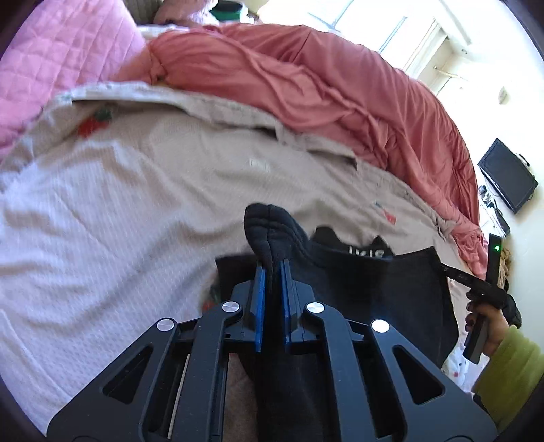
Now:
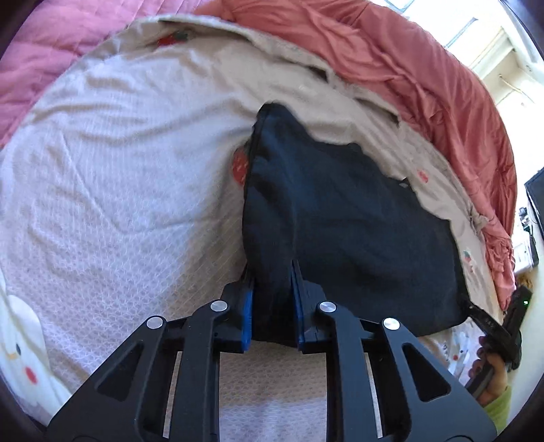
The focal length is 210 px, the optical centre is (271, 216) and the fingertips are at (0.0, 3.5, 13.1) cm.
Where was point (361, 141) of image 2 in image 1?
[331, 219]
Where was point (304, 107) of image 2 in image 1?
[263, 196]
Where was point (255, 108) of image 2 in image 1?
[209, 225]
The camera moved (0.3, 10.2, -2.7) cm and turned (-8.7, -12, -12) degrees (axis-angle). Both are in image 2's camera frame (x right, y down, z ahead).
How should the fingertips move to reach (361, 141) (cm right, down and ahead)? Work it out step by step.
Same point in image 1: (331, 219)
Lens distortion: too large to triangulate
Depth: about 29.6 cm
Right of the camera: about 14.4 cm
Down from the camera: about -11.9 cm
Offset = (right, down, depth) - fingertips = (14.4, -11.9, 29.6) - (0.0, 3.5, 13.1) = (14.4, -15.4, 16.5) cm
Is that point where the fingertips would close? no
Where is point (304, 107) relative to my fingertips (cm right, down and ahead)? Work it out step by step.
Same point in image 1: (263, 196)
Lens distortion: too large to triangulate
Depth: about 27.7 cm
Right of the camera: about 4.9 cm
Down from the camera: about -16.1 cm
Offset = (right, down, depth) - fingertips = (4.9, -16.1, 27.7) - (0.0, 3.5, 13.1) = (4.9, -19.6, 14.6) cm
Is that point where the fingertips would close? no
